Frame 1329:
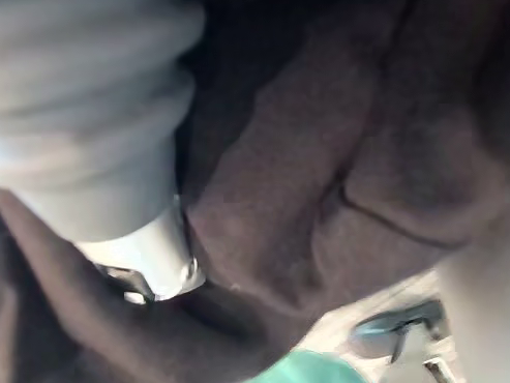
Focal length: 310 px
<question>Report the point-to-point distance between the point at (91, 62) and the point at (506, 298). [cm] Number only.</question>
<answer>20</answer>
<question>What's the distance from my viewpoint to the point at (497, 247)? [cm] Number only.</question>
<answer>16</answer>
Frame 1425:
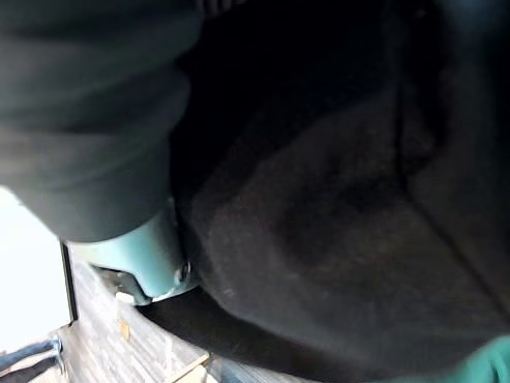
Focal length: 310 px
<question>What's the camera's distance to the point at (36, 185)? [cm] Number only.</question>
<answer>7</answer>
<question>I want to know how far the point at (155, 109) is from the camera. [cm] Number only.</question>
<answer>7</answer>
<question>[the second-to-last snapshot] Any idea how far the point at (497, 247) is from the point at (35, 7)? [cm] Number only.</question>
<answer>20</answer>
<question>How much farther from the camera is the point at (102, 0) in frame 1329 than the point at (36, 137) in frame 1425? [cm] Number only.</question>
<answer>2</answer>
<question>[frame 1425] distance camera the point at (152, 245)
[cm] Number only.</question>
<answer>9</answer>
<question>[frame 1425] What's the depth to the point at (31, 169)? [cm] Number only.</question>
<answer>7</answer>
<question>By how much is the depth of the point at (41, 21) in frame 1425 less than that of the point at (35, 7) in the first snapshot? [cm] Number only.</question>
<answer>3</answer>
